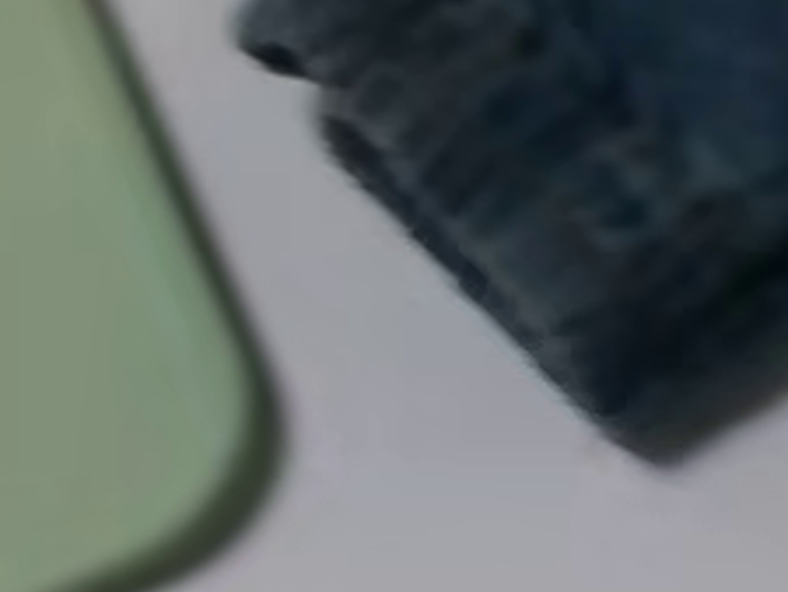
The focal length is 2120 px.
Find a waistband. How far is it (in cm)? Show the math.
Pixel: (502, 145)
Edges: (427, 242), (606, 64)
Span in pixels = sqrt((606 - 427)^2 + (242 - 64)^2) = 252 px
Real span ≈ 5.4 cm
Distance = focal length * real span / span in pixels = 2120 * 5.4 / 252 = 45.4 cm
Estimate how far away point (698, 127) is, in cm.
44.5
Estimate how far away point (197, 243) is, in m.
0.47
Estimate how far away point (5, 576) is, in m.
0.44
